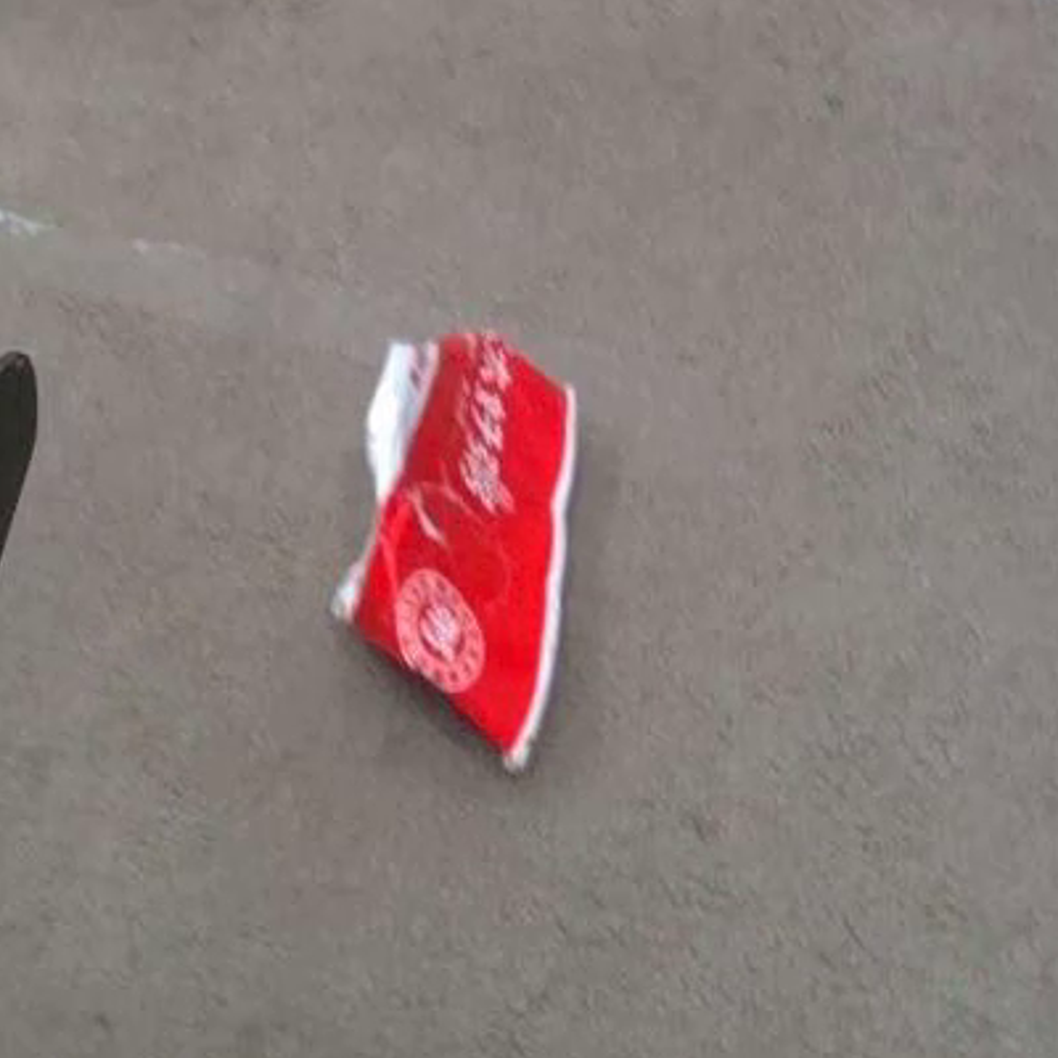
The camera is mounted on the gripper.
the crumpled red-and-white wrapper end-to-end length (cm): 15.1
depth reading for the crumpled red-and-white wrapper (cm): 53.9
